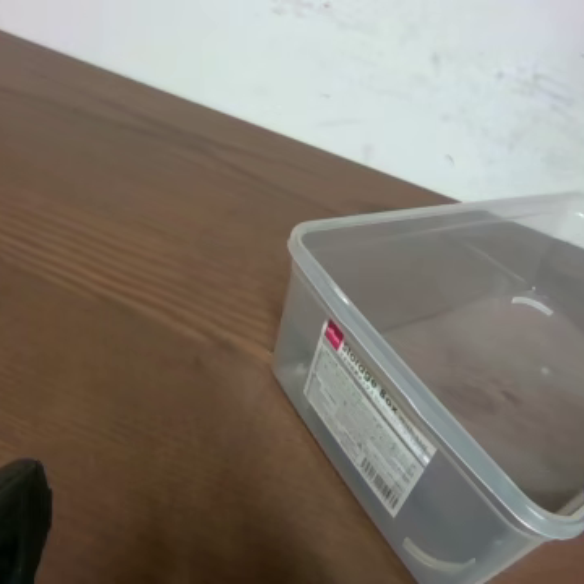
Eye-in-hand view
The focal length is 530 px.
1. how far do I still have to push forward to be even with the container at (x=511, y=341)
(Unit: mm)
298 mm from the fingertips.
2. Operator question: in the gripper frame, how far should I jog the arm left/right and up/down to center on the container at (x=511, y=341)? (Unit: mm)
The sideways and vertical offset from the gripper's axis to the container at (x=511, y=341) is 142 mm to the right and 152 mm down.
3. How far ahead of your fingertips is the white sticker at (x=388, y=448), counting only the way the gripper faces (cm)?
About 11.0 cm along the axis.
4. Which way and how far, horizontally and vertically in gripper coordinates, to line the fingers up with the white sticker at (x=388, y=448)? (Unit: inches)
It's 0.9 in to the right and 3.7 in down in the gripper's frame.
